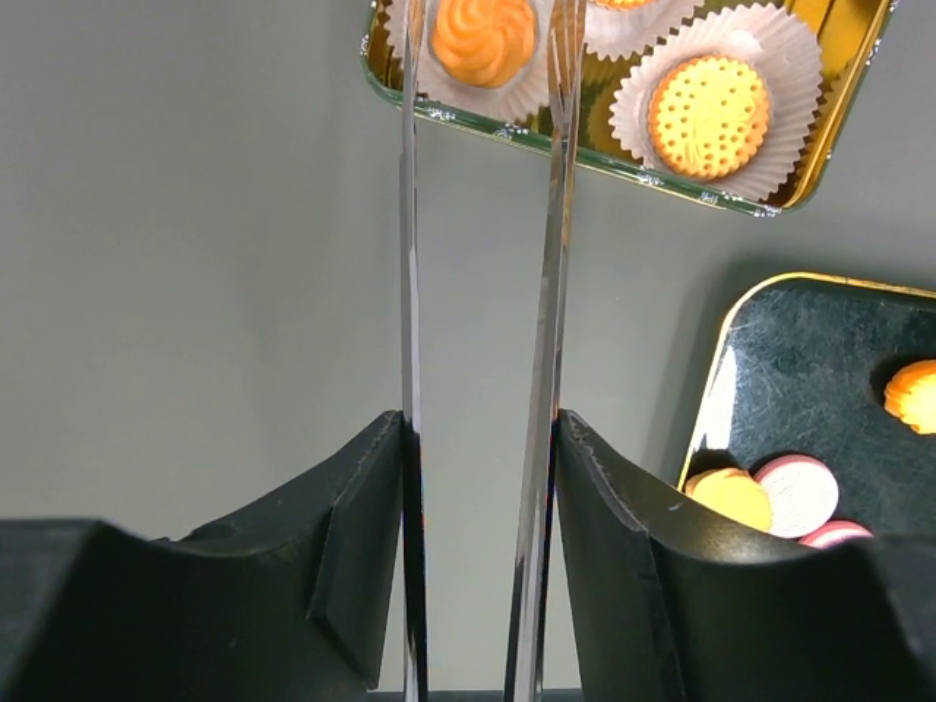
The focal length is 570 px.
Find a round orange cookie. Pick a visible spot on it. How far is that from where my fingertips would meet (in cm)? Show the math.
Where the fingertips would meet: at (479, 425), depth ≈ 14.9 cm
Round orange cookie: at (710, 108), depth ≈ 22.8 cm
Forward = object depth - fingertip depth = 22.8 - 14.9 = 7.9 cm
Right of the fingertips ≈ 9.4 cm
Down from the fingertips ≈ -11.7 cm
Total distance = √(forward² + right² + down²) = √(7.9² + 9.4² + (-11.7)²) = 17.0 cm
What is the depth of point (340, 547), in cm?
8.2
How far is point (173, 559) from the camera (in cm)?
4.2
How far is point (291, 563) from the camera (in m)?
0.06
